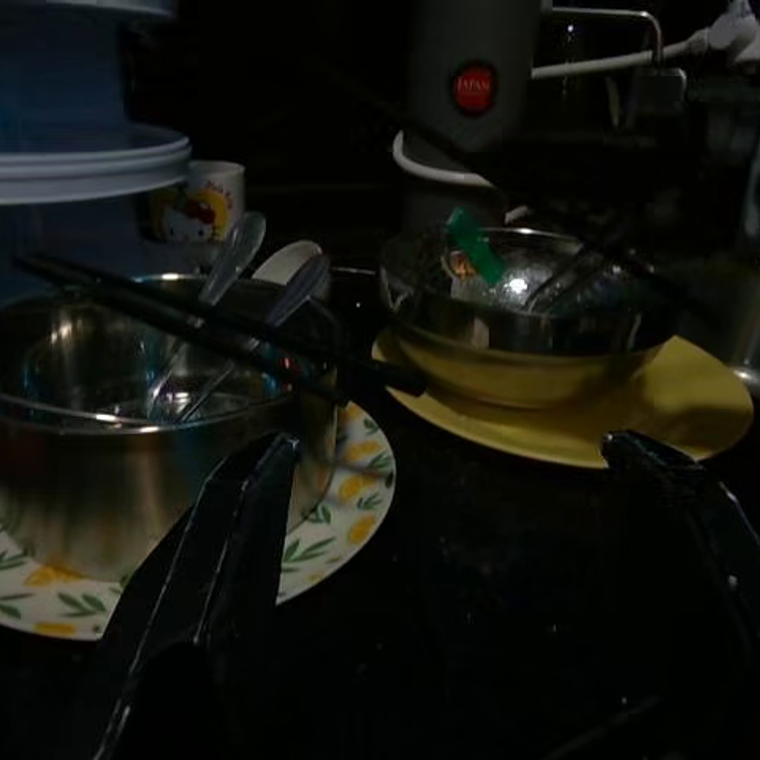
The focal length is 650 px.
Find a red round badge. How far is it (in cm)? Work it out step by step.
Position in the image: (472, 86)
Edges: (454, 81), (494, 96)
Size in pixels = sqrt((494 - 454)**2 + (96 - 81)**2) = 43 px
Physical size ~ 3.8 cm
Distance = focal length * physical size / size in pixels = 650 * 3.8 / 43 = 57.4 cm
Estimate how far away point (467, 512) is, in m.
0.28
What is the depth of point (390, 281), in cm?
34.1
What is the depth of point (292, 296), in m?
0.29
